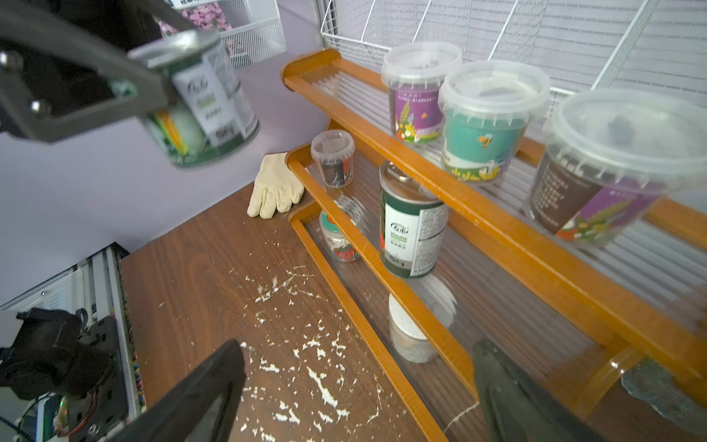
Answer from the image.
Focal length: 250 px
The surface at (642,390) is 0.016 m above the table.
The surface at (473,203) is 0.292 m above the table.
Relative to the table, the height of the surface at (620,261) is 0.287 m.
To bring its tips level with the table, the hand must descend 0.328 m.
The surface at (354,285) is 0.000 m above the table.
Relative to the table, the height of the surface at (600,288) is 0.292 m.
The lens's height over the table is 0.432 m.
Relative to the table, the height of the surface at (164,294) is 0.000 m.
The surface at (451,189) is 0.292 m above the table.
